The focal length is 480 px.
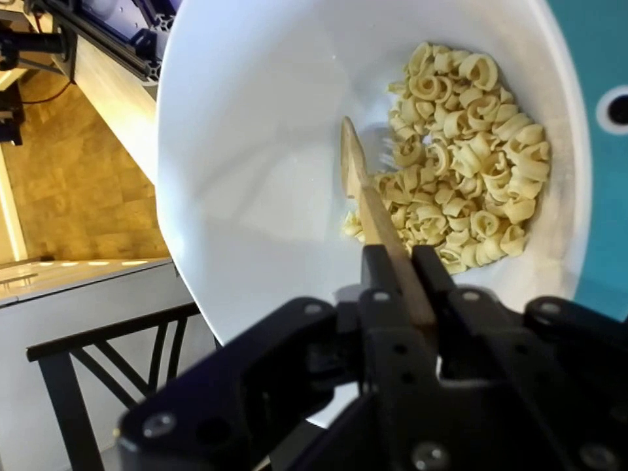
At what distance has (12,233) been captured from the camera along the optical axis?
3872 millimetres

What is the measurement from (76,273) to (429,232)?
2.05m

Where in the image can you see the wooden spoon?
[378, 216]

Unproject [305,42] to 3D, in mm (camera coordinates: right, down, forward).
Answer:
(-6, -136, 339)

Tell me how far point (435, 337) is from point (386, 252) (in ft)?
0.12

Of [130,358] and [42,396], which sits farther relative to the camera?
[42,396]

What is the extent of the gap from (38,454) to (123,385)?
2.951 feet

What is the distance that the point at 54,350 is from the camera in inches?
34.60

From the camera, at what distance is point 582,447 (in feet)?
0.23

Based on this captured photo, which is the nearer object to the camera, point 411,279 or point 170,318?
point 411,279

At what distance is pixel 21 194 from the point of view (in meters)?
3.80

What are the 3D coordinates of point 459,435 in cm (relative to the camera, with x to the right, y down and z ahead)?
(2.3, 3.2, 7.6)

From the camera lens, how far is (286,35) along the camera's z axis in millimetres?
329

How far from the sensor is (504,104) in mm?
313

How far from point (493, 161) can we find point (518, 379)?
0.850ft

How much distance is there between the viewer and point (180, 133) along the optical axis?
354 millimetres

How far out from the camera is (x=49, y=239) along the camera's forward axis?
353.8 cm

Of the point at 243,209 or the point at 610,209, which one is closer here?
the point at 610,209
